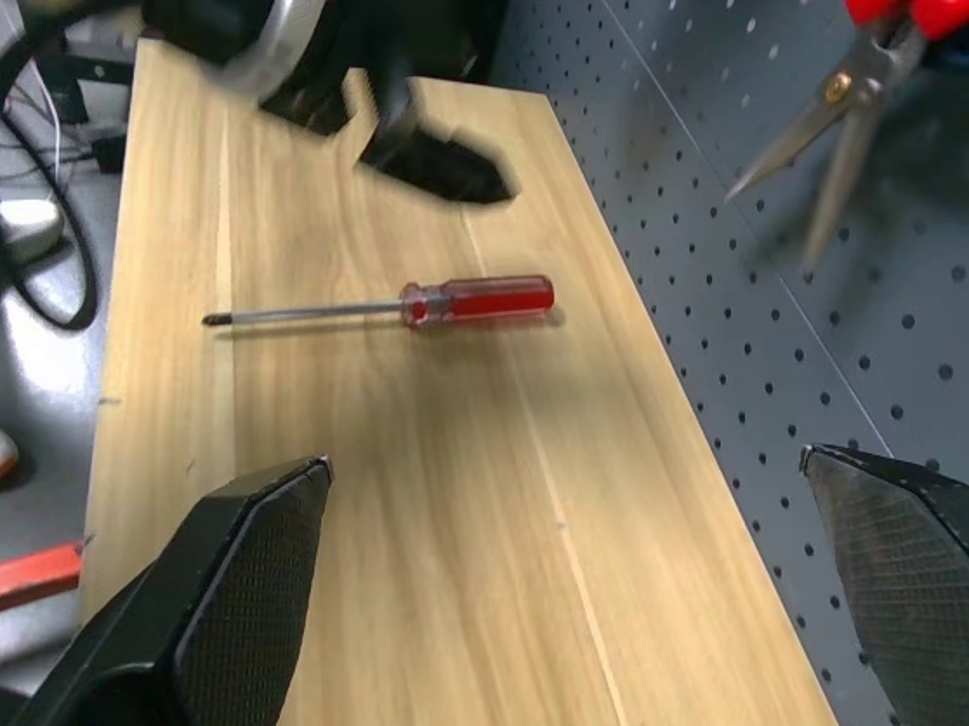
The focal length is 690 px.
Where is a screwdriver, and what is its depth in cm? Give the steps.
Pixel: (481, 299)
Edge pixels: (204, 324), (553, 293)
Apparent size = √((553 − 204)² + (324 − 293)²) = 350 px
Physical size ≈ 18.1 cm
Distance = focal length × physical size ÷ apparent size = 690 × 18.1 ÷ 350 = 35.7 cm
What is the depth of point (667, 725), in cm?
27.1
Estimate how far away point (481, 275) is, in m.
0.41
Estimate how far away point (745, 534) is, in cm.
34.1
